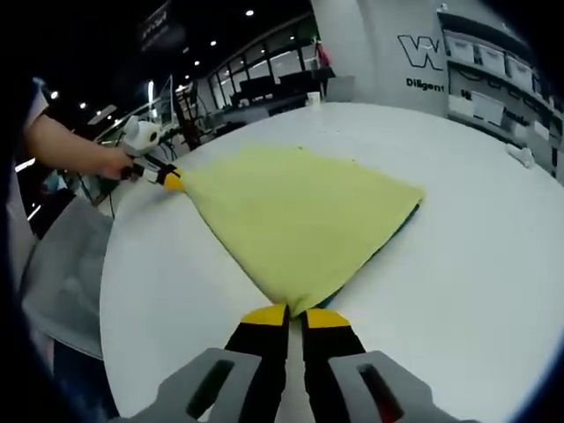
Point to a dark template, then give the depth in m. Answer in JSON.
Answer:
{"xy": [407, 221], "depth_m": 0.169}

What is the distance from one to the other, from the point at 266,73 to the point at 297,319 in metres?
5.123

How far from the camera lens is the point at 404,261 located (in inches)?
5.36

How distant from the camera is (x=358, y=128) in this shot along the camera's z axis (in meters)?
0.436

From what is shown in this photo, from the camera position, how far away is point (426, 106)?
5.055 feet

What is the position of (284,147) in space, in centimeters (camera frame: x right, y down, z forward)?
(-1.9, -15.9, 38.3)

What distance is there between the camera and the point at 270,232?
0.181 metres

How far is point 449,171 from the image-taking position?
222 mm

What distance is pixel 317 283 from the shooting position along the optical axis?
0.419 feet

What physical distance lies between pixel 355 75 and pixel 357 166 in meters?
2.449

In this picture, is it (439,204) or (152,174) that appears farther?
(152,174)

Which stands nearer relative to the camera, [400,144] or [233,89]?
[400,144]

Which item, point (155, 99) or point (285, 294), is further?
point (155, 99)

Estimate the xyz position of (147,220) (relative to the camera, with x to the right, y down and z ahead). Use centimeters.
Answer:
(-28.3, 0.0, 28.3)

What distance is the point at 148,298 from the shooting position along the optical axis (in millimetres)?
149

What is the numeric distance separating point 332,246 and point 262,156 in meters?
0.274

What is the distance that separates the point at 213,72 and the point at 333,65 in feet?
17.401

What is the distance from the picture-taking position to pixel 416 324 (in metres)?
0.095
